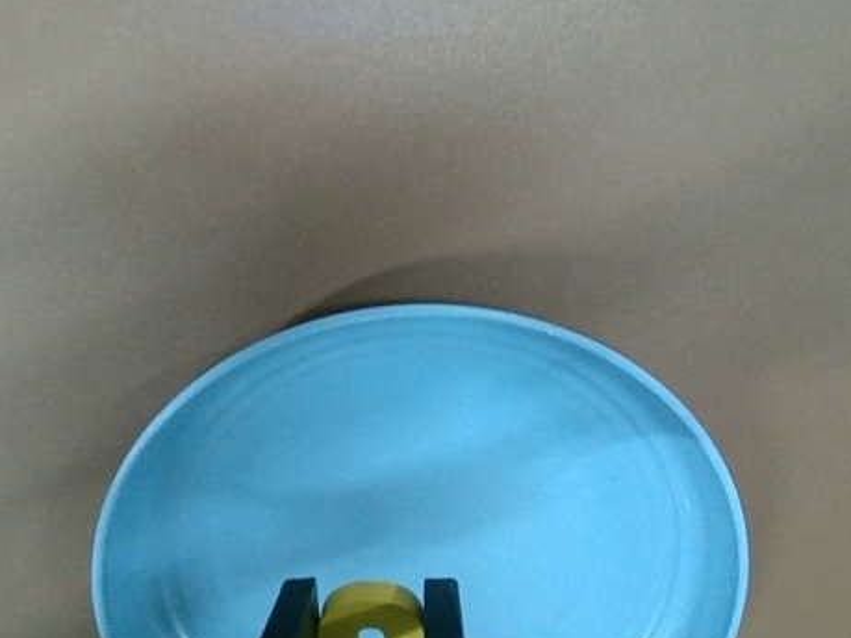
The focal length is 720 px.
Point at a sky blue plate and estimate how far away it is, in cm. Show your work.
Position in the image: (406, 444)
Edges: (108, 498), (741, 514)
Span in pixels = √((741 − 108)² + (514 − 498)²) = 633 px
True span ≈ 18.2 cm
Depth = focal length × true span / span in pixels = 720 × 18.2 / 633 = 20.7 cm
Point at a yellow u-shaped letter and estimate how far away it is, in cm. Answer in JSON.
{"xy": [362, 605], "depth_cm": 14.8}
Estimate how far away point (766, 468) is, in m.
0.232
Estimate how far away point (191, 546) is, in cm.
22.8
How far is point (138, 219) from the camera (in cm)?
19.8
